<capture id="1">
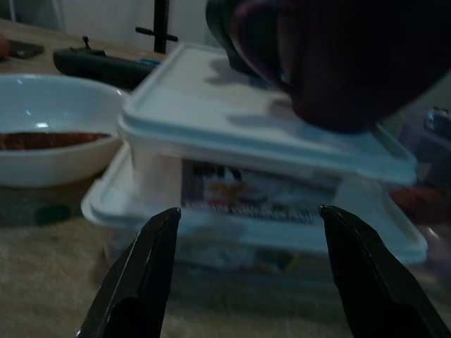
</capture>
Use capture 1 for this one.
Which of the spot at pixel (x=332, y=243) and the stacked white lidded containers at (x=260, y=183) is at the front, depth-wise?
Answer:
Going with the spot at pixel (x=332, y=243).
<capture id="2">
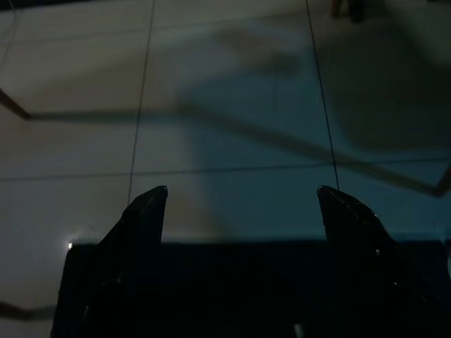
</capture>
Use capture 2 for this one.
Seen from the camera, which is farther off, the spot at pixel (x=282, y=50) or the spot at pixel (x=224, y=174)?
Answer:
The spot at pixel (x=282, y=50), it's more distant.
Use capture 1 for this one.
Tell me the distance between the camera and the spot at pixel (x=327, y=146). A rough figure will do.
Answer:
0.15 metres from the camera.
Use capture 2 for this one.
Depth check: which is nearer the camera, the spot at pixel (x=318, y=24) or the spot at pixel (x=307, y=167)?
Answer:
I'd say the spot at pixel (x=307, y=167).
